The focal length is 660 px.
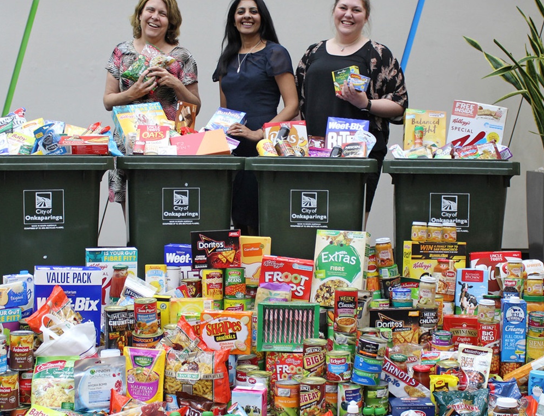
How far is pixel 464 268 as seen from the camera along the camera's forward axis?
297 centimetres

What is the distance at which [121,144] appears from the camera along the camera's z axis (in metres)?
3.33

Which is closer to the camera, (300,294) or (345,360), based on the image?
(345,360)

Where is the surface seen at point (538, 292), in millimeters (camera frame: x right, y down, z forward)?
(1104, 351, 2702)

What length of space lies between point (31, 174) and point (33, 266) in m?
0.43

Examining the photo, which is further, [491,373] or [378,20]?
[378,20]

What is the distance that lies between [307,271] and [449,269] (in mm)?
683

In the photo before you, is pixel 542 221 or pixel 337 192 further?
pixel 542 221

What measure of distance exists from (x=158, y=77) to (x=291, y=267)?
1.45 m

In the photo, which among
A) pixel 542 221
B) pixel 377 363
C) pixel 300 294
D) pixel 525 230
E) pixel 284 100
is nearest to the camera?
pixel 377 363

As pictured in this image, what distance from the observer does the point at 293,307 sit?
2.44 meters

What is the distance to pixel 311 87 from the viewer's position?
3.78 metres

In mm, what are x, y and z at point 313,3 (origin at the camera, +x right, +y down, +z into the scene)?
(392, -1919, 6154)

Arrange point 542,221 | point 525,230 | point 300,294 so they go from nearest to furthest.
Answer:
point 300,294 < point 542,221 < point 525,230

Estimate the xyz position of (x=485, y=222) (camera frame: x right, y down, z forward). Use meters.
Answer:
(1.06, 0.07, 3.23)

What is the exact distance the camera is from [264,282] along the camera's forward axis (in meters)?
2.79

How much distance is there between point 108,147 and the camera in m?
3.24

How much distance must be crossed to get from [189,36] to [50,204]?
350 cm

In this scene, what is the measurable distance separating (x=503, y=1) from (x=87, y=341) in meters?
5.28

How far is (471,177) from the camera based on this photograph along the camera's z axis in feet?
10.6

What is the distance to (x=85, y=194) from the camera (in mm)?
3142

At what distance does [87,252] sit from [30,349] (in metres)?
0.64

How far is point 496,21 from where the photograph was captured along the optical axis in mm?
6150
